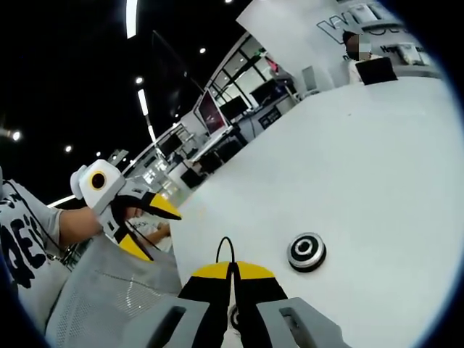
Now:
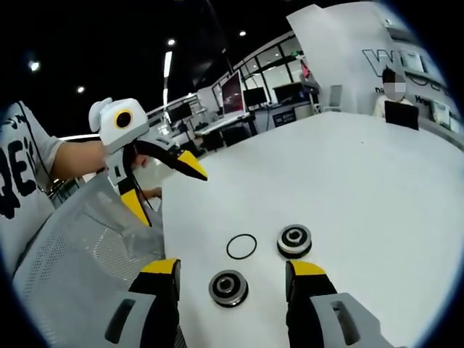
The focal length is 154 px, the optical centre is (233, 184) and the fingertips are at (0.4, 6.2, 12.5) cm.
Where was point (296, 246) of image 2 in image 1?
[308, 258]
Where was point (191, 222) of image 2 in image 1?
[201, 255]
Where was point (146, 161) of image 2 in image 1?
[137, 211]
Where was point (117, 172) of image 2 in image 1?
[111, 226]
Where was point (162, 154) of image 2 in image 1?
[139, 203]
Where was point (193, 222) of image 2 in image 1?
[203, 255]
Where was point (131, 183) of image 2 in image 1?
[125, 231]
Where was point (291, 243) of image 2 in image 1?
[302, 257]
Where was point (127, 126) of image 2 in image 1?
[103, 185]
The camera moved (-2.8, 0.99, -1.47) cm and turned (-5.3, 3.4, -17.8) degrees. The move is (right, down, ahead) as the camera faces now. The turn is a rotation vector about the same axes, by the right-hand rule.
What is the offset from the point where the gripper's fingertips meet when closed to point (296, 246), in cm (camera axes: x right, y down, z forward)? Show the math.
Match in image 1: (308, 258)
Lens distortion: noticeable, but triangulation still works here
Without the rotation = (308, 258) rotated by (5.3, -3.4, 17.8) degrees = (272, 256)
Disparity in x = 272 - 296 = -24 px
Pixels from centre = 272 - 233 = 39 px
Depth = (focal length * move right - pixels from centre * move ahead) / disparity = (154 * (-2.8) - 39 * (-1.47)) / (-24) = (-431.2 - (-57.33)) / (-24) = -373.87 / (-24) = 15.6 cm
Right of the camera ≈ 7.2 cm
Down from the camera ≈ 7.0 cm
From the fingertips = (right, down, depth) - fingertips = (7.2, 7.0, 15.6) - (0.4, 6.2, 12.5) = (6.8, 0.8, 3.1) cm
Between the fingers? no
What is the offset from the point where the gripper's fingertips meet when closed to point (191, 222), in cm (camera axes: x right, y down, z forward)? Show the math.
Match in image 1: (201, 255)
Lens distortion: too large to triangulate
Estimated depth ≈ 28.3 cm
Right of the camera ≈ -8.2 cm
Down from the camera ≈ 7.2 cm
From the fingertips = (right, down, depth) - fingertips = (-8.2, 7.2, 28.3) - (0.4, 6.2, 12.5) = (-8.6, 1.0, 15.8) cm
Between the fingers? no
